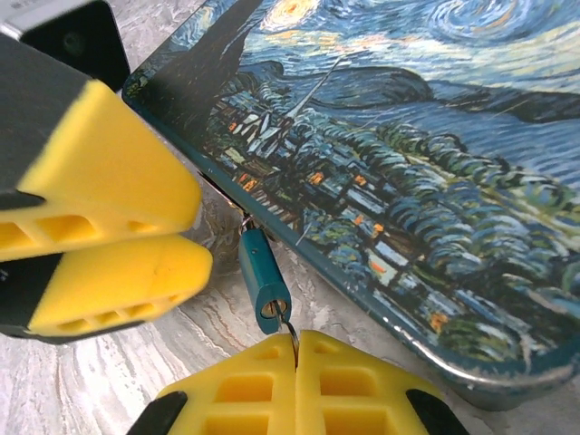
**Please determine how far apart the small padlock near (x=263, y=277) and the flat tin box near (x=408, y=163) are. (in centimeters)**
5 cm

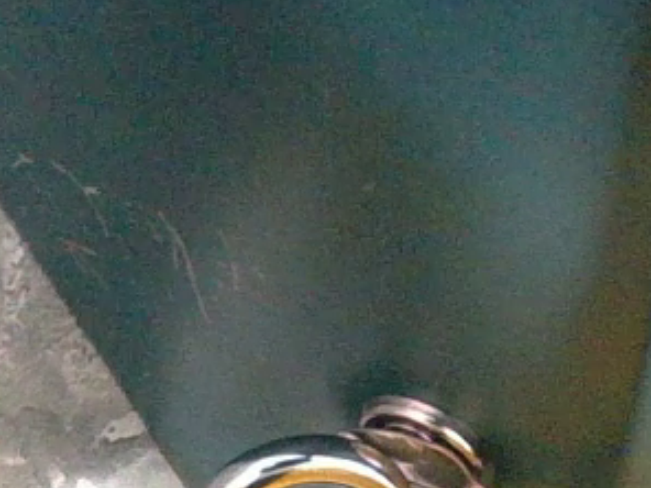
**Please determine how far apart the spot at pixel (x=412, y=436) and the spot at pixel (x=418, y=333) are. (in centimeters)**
1 cm

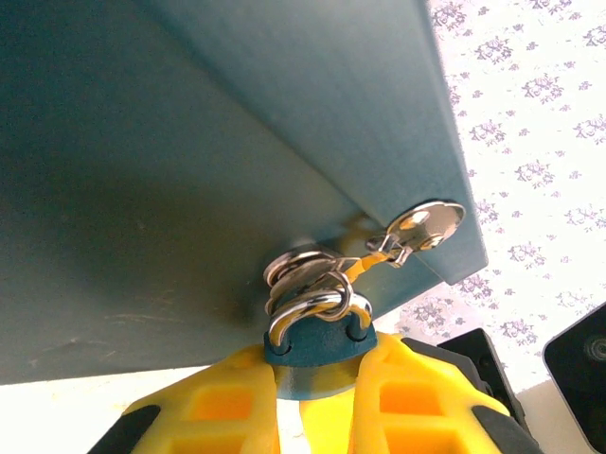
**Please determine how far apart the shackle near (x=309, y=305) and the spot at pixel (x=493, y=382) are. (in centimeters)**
13 cm

